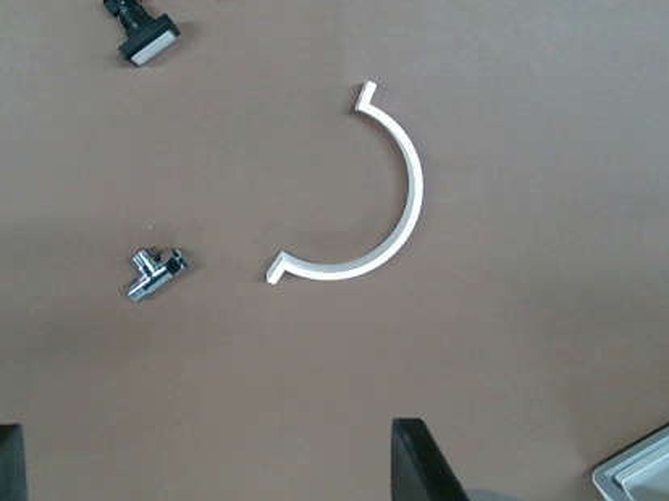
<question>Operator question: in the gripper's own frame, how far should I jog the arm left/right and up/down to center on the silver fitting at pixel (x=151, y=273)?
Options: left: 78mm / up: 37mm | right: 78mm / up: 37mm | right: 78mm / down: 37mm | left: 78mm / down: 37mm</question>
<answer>left: 78mm / down: 37mm</answer>
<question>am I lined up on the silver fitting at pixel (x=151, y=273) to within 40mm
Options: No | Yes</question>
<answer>No</answer>
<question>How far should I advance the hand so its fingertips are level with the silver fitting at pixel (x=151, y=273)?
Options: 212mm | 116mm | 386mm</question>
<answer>386mm</answer>
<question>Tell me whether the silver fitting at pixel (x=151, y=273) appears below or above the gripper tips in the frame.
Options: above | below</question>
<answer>above</answer>
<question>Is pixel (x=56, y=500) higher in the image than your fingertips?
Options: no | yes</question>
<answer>no</answer>
